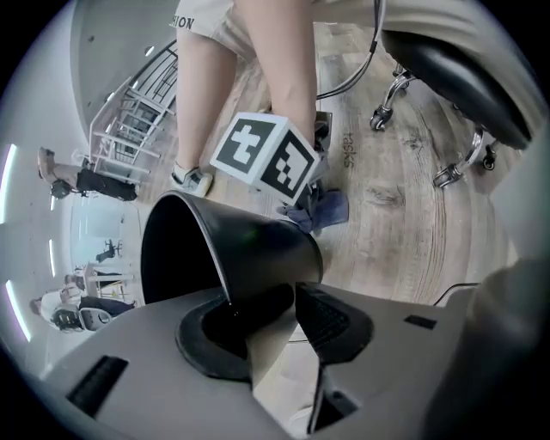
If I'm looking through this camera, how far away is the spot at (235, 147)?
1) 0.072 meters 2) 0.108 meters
2
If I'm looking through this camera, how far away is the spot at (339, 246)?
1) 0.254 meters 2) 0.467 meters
1
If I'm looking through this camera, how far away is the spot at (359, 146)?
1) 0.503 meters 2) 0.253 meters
2
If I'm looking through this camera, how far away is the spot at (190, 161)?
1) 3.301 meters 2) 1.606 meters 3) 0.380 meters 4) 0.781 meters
3
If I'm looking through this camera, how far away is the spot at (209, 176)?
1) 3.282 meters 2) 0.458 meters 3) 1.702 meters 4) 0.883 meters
2
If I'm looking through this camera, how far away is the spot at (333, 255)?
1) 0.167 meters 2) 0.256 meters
2
